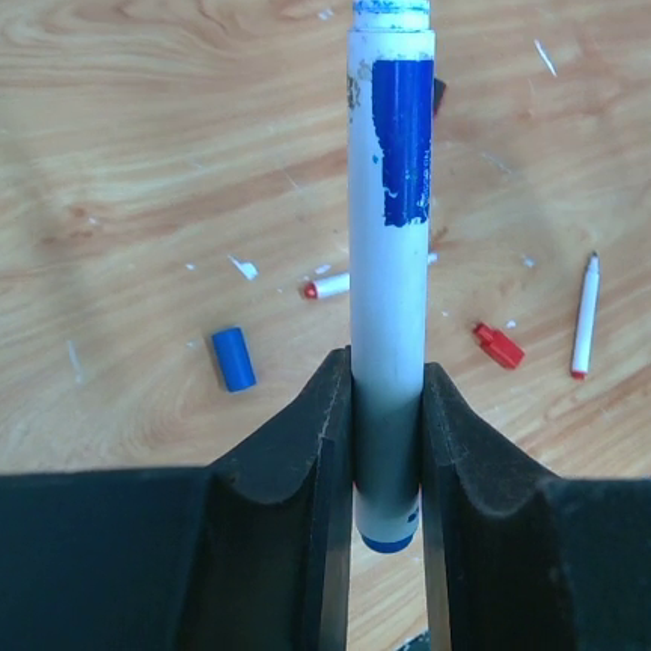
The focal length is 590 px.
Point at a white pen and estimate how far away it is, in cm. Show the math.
Pixel: (591, 278)
Edge pixels: (578, 379), (596, 252)
Size in the image = sqrt((596 - 578)^2 + (379 - 252)^2) = 128 px
Physical size: about 8.6 cm
Depth = focal length * physical size / size in the image = 590 * 8.6 / 128 = 39.6 cm
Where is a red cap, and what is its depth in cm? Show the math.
Pixel: (498, 345)
Edge pixels: (476, 326), (519, 364)
Size in the image = sqrt((519 - 476)^2 + (364 - 326)^2) = 57 px
Physical size: about 3.6 cm
Depth = focal length * physical size / size in the image = 590 * 3.6 / 57 = 37.3 cm
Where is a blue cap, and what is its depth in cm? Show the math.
Pixel: (229, 348)
Edge pixels: (224, 331), (243, 389)
Size in the image = sqrt((243 - 224)^2 + (389 - 331)^2) = 61 px
Physical size: about 3.1 cm
Depth = focal length * physical size / size in the image = 590 * 3.1 / 61 = 30.0 cm
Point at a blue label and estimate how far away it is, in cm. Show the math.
Pixel: (401, 82)
Edge pixels: (403, 61), (403, 225)
Size in the image = 225 - 61 = 164 px
Physical size: about 2.6 cm
Depth = focal length * physical size / size in the image = 590 * 2.6 / 164 = 9.4 cm
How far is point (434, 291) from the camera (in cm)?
35.4
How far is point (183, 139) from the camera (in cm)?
30.8
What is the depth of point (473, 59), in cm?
38.2
